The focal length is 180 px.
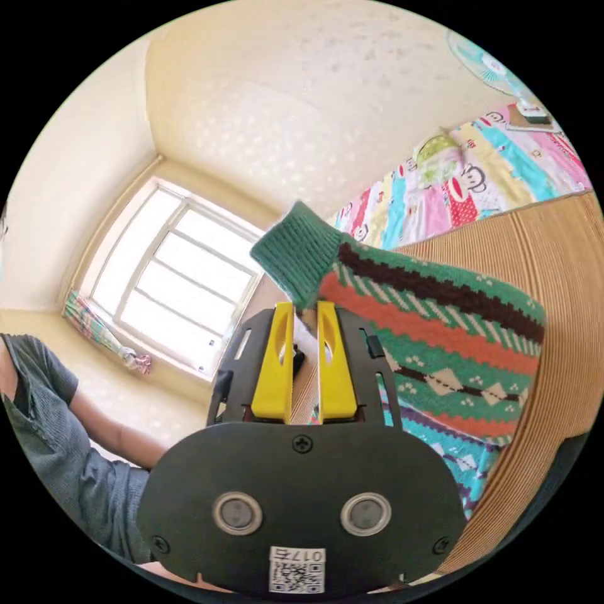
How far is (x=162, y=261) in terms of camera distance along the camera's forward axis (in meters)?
1.72

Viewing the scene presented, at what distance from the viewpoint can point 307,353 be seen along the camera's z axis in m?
0.92

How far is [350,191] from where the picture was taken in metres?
1.31

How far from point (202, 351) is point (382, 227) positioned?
2177 mm

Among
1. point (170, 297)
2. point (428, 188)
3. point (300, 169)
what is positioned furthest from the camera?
point (170, 297)

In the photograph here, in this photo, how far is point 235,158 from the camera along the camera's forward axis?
1.30 metres

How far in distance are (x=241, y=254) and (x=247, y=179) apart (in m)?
0.91

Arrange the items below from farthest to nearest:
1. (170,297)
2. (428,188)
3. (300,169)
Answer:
(170,297), (300,169), (428,188)

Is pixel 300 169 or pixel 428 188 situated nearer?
pixel 428 188

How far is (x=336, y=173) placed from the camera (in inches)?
46.68

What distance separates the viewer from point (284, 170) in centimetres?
132.5

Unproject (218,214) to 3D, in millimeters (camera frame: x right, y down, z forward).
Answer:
(-1061, -1191, 1897)

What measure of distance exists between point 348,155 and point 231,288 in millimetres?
1837

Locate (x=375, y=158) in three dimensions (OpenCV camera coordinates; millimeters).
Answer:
(512, -1053, 904)

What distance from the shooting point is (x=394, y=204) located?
79.2 cm

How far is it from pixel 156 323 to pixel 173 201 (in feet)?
5.20

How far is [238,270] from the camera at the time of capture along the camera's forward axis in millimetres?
2087

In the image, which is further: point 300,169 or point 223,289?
point 223,289

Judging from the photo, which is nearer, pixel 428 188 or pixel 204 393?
pixel 428 188

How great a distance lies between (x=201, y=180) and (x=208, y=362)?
2.25 meters

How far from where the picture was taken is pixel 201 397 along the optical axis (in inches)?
70.43

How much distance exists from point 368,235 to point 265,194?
1436mm

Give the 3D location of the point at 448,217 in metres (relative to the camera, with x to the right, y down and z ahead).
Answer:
(0.528, -0.331, 0.455)
